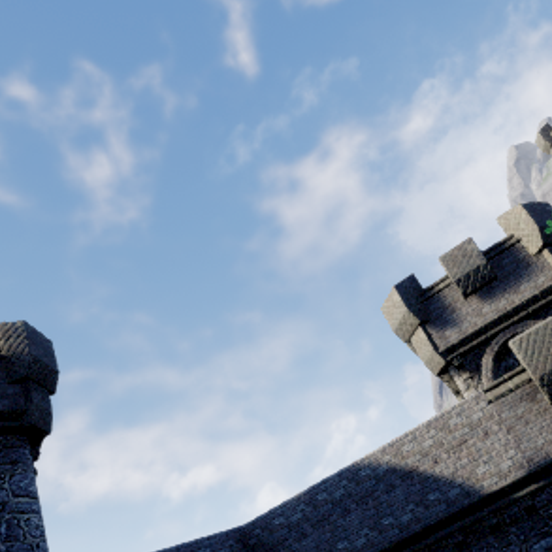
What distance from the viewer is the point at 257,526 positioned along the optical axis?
683 inches

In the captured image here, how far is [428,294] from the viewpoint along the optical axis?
22.4m

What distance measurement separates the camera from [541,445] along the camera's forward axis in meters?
14.6

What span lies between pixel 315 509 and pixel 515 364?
39.1 ft

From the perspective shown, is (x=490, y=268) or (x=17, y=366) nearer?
(x=17, y=366)

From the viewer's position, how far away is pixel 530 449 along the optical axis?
48.1 feet

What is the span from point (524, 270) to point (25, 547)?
17.7 m

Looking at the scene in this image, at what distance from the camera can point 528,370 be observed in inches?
589

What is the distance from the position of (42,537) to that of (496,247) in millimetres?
17477

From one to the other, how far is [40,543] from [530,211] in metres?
18.5

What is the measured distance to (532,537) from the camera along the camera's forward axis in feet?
46.3

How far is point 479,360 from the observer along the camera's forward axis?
68.7ft

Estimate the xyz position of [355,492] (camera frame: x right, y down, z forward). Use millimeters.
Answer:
(2263, 6213, 16343)

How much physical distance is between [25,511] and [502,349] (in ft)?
52.3

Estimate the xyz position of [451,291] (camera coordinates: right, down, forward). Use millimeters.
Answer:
(6496, 664, 22107)

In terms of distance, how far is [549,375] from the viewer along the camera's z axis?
1467cm

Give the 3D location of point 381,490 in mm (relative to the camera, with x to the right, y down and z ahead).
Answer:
(2959, 6039, 16000)

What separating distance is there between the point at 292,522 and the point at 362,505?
2242mm

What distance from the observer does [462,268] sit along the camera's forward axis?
21.7 metres
